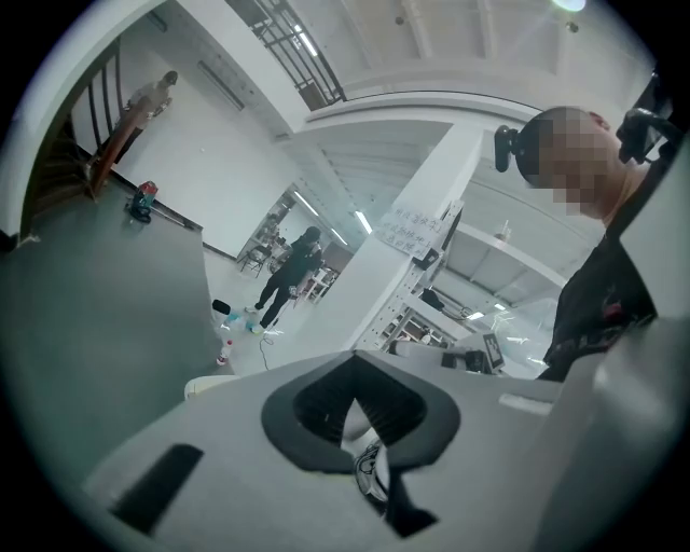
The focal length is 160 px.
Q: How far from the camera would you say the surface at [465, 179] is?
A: About 0.76 m
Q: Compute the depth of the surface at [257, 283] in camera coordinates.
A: About 3.26 m
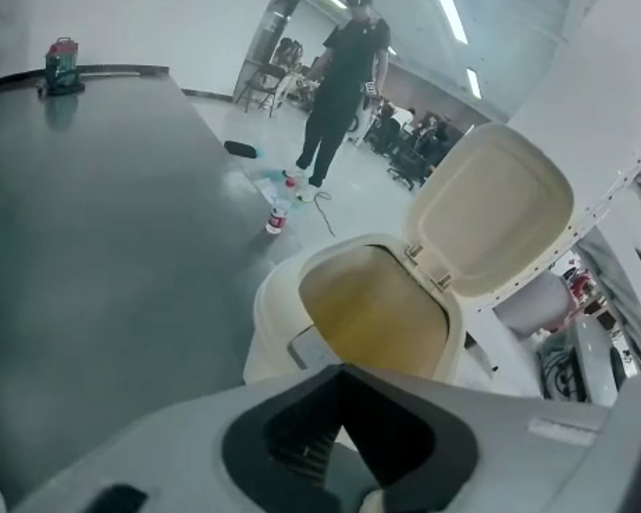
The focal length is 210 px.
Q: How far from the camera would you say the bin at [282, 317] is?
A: About 0.17 m
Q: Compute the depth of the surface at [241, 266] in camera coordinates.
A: About 0.63 m
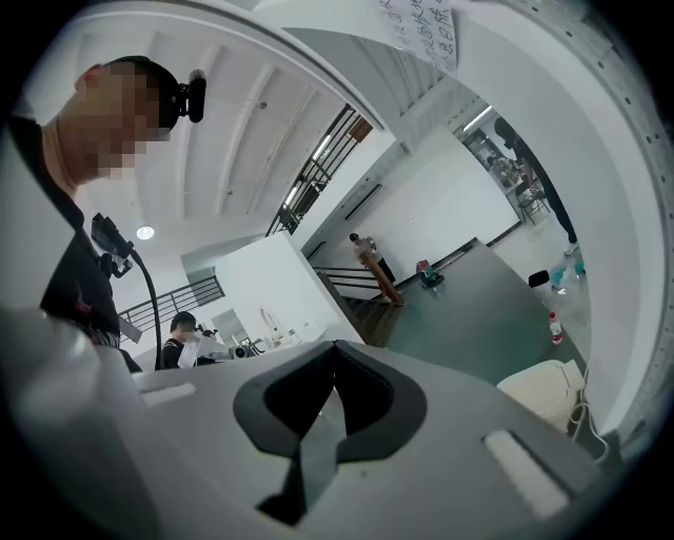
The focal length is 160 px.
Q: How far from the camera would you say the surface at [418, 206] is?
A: About 3.13 m
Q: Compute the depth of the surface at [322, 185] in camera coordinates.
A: About 3.21 m
